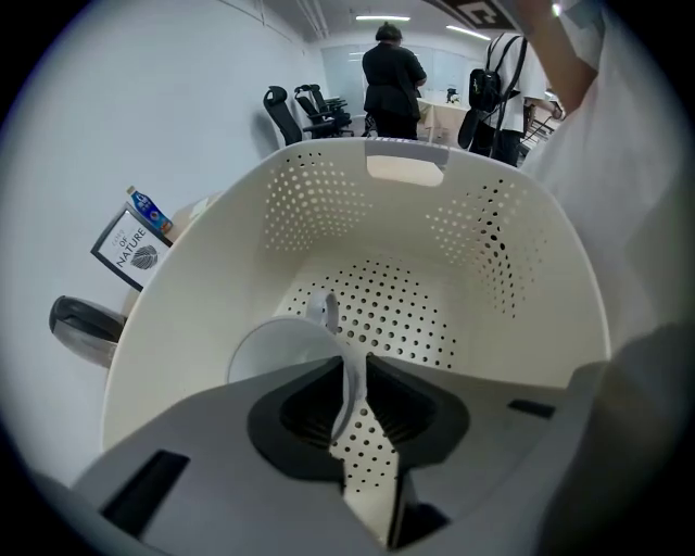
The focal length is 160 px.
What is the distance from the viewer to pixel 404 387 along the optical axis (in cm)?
7.2

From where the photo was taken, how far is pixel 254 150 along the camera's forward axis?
1.144 m

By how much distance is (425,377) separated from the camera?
0.253ft

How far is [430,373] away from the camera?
0.080 metres

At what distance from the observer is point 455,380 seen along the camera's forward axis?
7.3 centimetres
